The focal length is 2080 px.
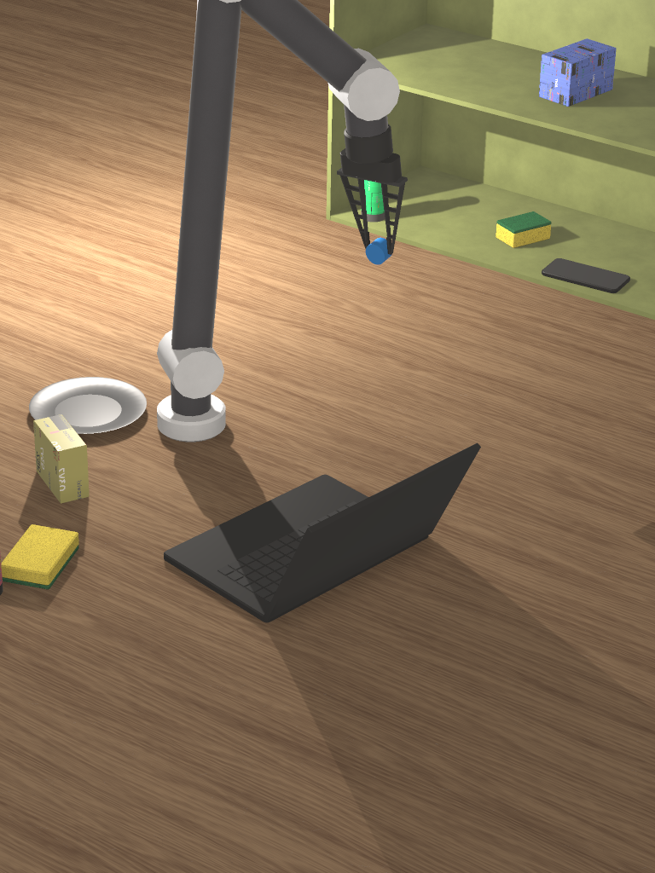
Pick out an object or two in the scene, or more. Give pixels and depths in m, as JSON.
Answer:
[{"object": "laptop", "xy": [327, 548], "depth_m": 2.701}, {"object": "sponge", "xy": [39, 557], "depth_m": 2.845}]

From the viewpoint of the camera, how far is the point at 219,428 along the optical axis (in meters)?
3.188

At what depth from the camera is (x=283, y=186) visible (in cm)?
403.7

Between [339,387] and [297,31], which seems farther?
[339,387]

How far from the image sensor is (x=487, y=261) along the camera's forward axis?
3734mm

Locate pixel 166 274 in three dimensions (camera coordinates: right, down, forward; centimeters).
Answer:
(-28.4, -28.7, 368.7)

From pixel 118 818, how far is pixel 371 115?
112.9 cm

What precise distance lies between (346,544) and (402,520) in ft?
0.371

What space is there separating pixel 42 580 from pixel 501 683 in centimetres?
64.0

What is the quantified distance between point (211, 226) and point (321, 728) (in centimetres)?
82.4

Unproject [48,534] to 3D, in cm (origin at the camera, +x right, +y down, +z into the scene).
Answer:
(-38.8, 13.6, 289.5)

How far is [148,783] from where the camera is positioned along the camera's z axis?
2.475 metres

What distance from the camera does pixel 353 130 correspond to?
3049 mm

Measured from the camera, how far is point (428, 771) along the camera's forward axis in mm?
2503

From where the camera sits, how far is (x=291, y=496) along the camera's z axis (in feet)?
9.908

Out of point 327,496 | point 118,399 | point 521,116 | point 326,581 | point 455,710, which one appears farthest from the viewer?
point 521,116

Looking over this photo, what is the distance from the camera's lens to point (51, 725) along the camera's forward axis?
2.568 meters

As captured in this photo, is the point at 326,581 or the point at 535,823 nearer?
the point at 535,823
